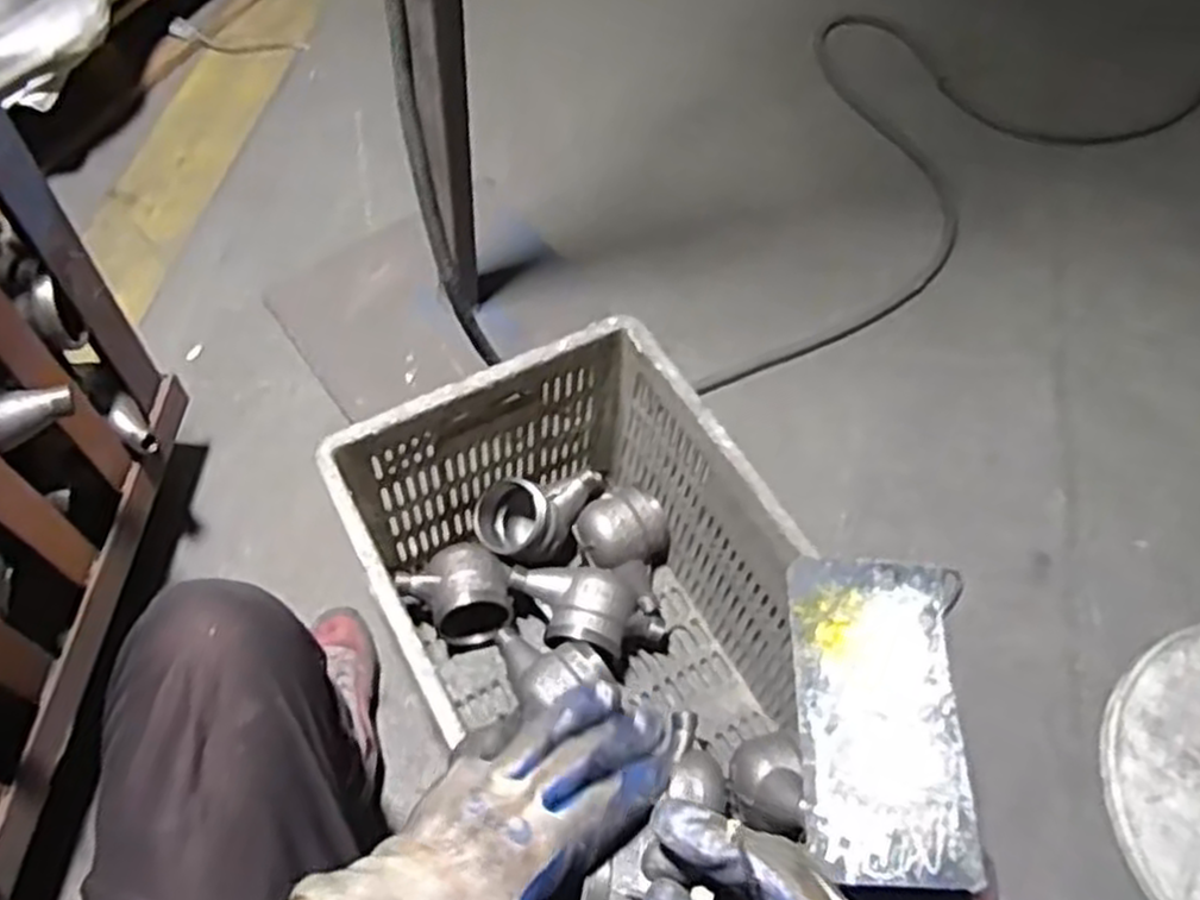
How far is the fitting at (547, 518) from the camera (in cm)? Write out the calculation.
Opposite edges: (475, 506), (602, 493)
Physical size ≈ 13.3 cm
Size in pixels = sqrt((602 - 475)^2 + (506 - 493)^2) = 128 px
Focal length ≈ 930 px
Depth = focal length * physical size / size in pixels = 930 * 13.3 / 128 = 96.6 cm
